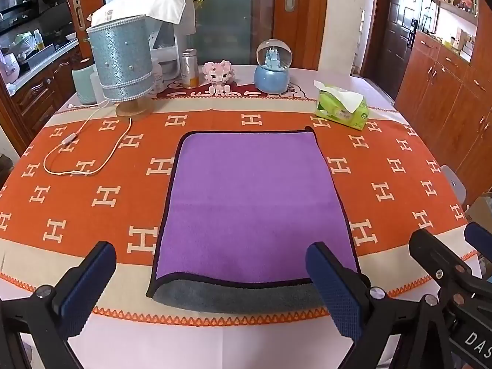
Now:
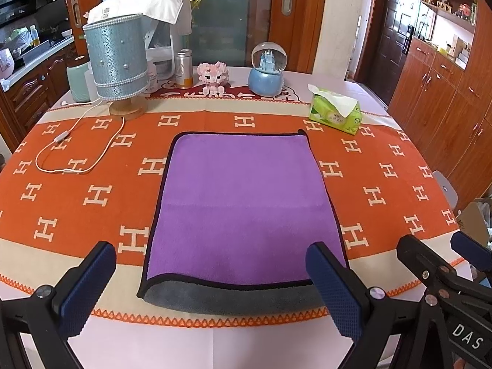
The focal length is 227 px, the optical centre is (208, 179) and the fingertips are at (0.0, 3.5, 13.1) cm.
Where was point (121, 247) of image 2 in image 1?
[130, 247]
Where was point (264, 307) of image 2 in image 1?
[273, 305]
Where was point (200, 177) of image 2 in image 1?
[208, 176]
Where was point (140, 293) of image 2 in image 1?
[149, 292]
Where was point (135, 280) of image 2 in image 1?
[145, 279]
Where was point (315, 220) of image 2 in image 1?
[323, 217]
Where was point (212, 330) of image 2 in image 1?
[221, 328]
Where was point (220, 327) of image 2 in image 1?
[229, 326]
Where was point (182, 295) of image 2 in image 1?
[191, 294]
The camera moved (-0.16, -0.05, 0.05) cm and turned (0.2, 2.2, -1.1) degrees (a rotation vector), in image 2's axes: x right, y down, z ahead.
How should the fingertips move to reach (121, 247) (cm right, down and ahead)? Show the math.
Same point in image 1: (130, 247)
Lens distortion: small
Without the rotation = (130, 247) rotated by (-0.2, -2.2, 1.1) degrees = (119, 247)
Parallax in x = 119 − 121 = -2 px, too small to triangulate
Depth ≈ 30.4 cm
Right of the camera ≈ -12.6 cm
Down from the camera ≈ 9.9 cm
From the fingertips = (right, down, depth) − fingertips = (-12.6, 9.9, 30.4) − (0.0, 3.5, 13.1) = (-12.6, 6.4, 17.3) cm
Between the fingers? no
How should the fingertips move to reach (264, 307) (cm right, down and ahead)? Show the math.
Same point in image 1: (273, 305)
Lens distortion: too large to triangulate
Depth ≈ 23.9 cm
Right of the camera ≈ 6.9 cm
Down from the camera ≈ 15.6 cm
From the fingertips = (right, down, depth) − fingertips = (6.9, 15.6, 23.9) − (0.0, 3.5, 13.1) = (6.9, 12.1, 10.8) cm
Between the fingers? no
